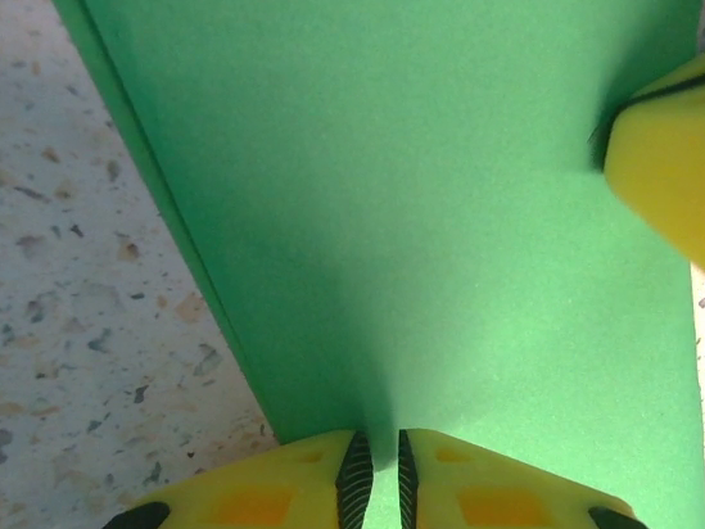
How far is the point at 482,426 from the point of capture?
0.335ft

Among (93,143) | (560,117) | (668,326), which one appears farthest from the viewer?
(668,326)

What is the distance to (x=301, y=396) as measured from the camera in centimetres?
8.1

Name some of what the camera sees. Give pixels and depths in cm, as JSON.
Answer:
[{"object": "paper", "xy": [423, 193], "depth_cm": 7.8}]

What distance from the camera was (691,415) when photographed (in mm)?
139

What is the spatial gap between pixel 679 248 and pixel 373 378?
56 mm

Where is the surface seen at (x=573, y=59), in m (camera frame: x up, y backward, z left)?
(0.034, -0.081, -0.037)

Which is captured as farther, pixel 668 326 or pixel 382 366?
pixel 668 326

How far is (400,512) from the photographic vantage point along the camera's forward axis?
10.0 centimetres

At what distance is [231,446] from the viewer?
0.263 ft

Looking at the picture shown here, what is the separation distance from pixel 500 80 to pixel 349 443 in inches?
2.49

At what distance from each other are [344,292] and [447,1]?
4.4cm

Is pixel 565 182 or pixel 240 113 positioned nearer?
pixel 240 113

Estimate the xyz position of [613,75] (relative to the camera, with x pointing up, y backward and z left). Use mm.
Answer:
(33, -86, -46)

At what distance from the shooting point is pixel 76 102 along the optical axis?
58 mm

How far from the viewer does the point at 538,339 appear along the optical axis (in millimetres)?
101

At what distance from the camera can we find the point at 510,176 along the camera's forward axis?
0.084 metres
